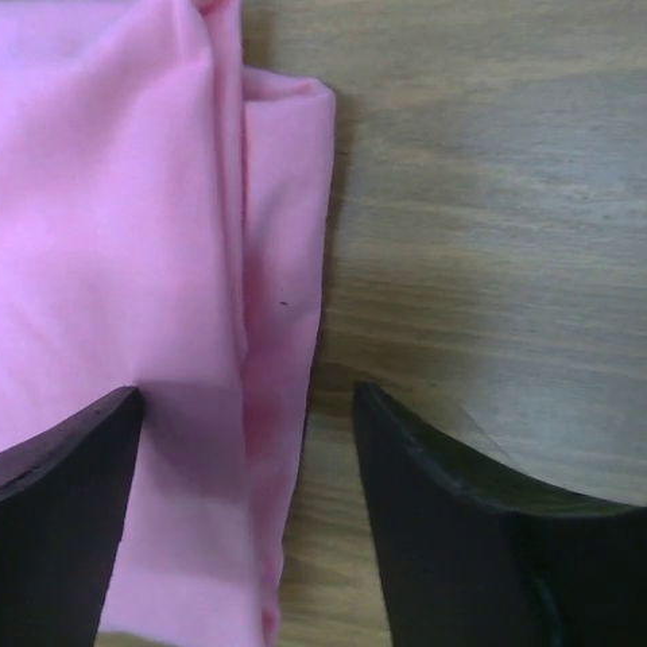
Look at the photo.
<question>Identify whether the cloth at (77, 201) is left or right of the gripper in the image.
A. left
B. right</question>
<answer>A.</answer>
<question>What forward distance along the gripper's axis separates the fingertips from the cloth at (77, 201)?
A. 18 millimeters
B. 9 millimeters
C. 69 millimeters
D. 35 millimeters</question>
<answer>D.</answer>
